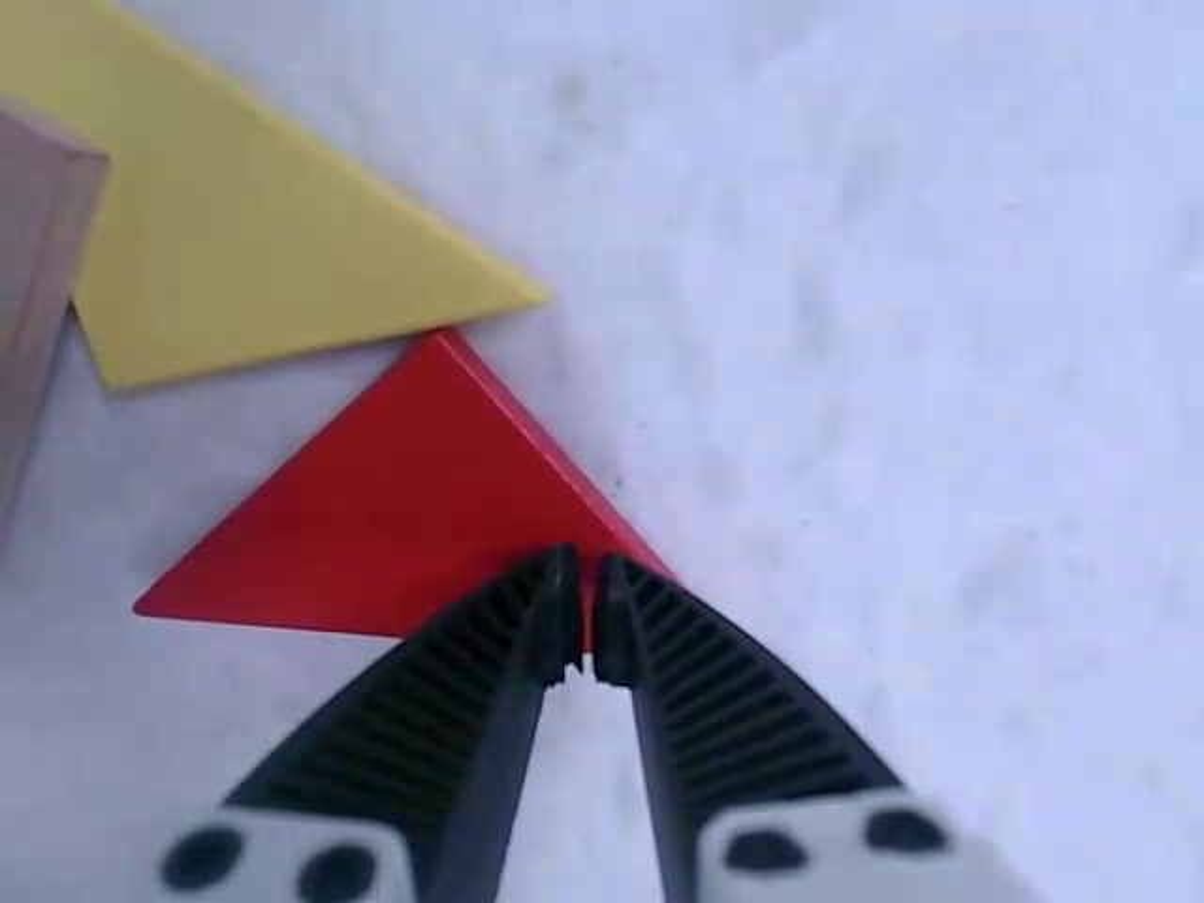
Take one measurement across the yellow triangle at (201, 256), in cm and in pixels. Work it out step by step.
True size ≈ 4.8 cm
Opposite edges: (116, 386), (290, 124)
Size in the image = sqrt((290 - 116)^2 + (386 - 124)^2) = 315 px
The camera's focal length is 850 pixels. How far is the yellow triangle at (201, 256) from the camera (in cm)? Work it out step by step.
Depth = focal length * true size / size in the image = 850 * 4.8 / 315 = 13.0 cm
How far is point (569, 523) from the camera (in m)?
0.129
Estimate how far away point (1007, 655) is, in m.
0.140
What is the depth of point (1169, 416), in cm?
12.9
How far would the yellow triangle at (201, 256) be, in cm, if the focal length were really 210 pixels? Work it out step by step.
Depth = focal length * true size / size in the image = 210 * 4.8 / 315 = 3.2 cm
